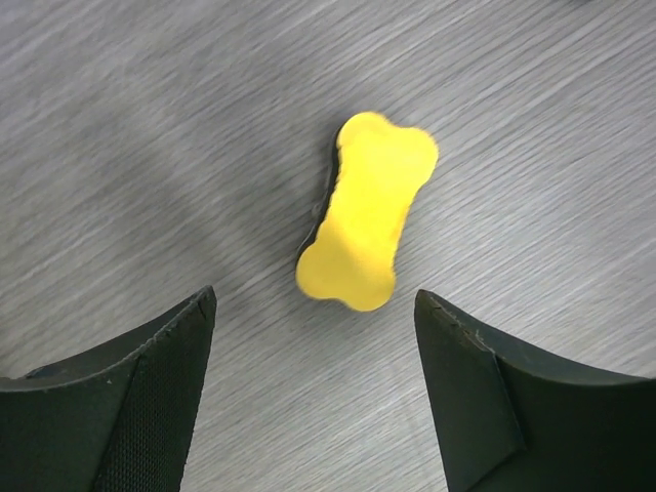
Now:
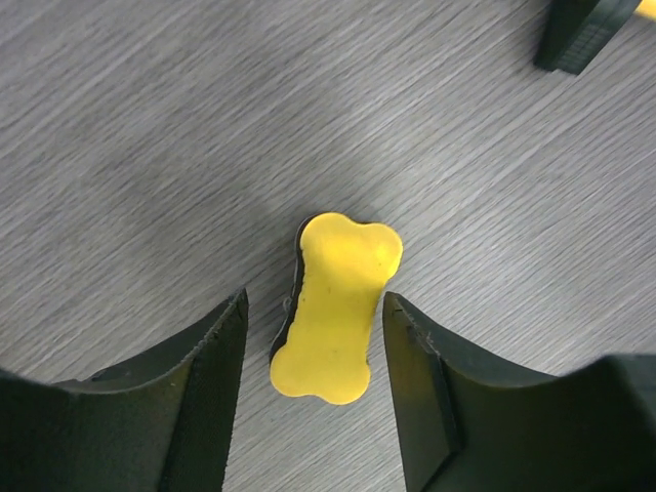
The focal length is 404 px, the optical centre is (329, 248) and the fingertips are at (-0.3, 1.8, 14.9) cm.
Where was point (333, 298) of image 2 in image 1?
[365, 201]
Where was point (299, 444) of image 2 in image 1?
[316, 357]
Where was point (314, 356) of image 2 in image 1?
[341, 258]
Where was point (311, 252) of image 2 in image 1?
[348, 151]
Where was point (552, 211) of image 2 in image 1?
[583, 143]
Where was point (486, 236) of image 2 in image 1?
[516, 162]
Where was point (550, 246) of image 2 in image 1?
[578, 179]
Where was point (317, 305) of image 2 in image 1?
[349, 206]
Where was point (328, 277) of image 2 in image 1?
[362, 178]
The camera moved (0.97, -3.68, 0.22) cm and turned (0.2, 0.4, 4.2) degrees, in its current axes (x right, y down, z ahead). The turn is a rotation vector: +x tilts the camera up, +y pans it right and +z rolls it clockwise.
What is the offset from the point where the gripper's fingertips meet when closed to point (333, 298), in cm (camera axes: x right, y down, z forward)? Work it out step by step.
In image 1: (365, 201)
Lens distortion: small
Without the rotation = (365, 201) rotated by (-0.2, -0.4, -4.2) degrees = (359, 200)
Disparity in y = 200 - 298 = -98 px
Pixels from centre = 200 - 248 = -48 px
Depth = (focal length × move down - pixels from centre × move ahead) / disparity = (404 × (-3.68) - (-48) × 0.22) / (-98) = (-1486.72 - (-10.56)) / (-98) = -1476.16 / (-98) = 15.1 cm
Right of the camera = (x - centre x) × depth / focal length = (333 - 329) × 15.1 / 404 = 0.1 cm
Down from the camera = (y - centre y) × depth / focal length = (298 - 248) × 15.1 / 404 = 1.9 cm
From the fingertips = (right, down, depth) - fingertips = (0.1, 1.9, 15.1) - (-0.3, 1.8, 14.9) = (0.4, 0.1, 0.2) cm
Would closing now pinch that exact spot? yes
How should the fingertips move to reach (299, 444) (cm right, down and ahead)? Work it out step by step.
In image 1: (316, 357)
Lens distortion: small
Without the rotation = (316, 357) rotated by (-0.2, -0.4, -4.2) degrees = (321, 359)
Disparity in y = 359 - 444 = -85 px
Pixels from centre = 359 - 248 = 111 px
Depth = (focal length × move down - pixels from centre × move ahead) / disparity = (404 × (-3.68) - 111 × 0.22) / (-85) = (-1486.72 - 24.42) / (-85) = -1511.14 / (-85) = 17.8 cm
Right of the camera = (x - centre x) × depth / focal length = (299 - 329) × 17.8 / 404 = -1.3 cm
Down from the camera = (y - centre y) × depth / focal length = (444 - 248) × 17.8 / 404 = 8.6 cm
From the fingertips = (right, down, depth) - fingertips = (-1.3, 8.6, 17.8) - (-0.3, 1.8, 14.9) = (-1.0, 6.8, 2.9) cm
Would closing now pinch that exact spot? no
